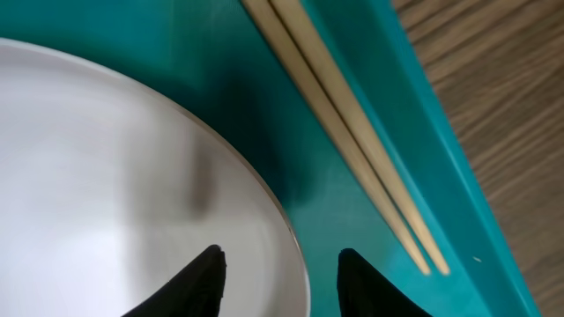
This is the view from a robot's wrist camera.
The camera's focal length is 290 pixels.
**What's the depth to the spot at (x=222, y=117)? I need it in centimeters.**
10.1 centimeters

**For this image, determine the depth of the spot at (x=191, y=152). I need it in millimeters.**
103 millimeters

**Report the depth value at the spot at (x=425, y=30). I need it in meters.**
0.098 meters

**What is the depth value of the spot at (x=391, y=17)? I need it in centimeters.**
8.4 centimeters

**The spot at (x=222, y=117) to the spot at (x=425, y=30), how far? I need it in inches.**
3.0 inches

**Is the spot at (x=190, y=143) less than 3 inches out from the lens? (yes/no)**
No

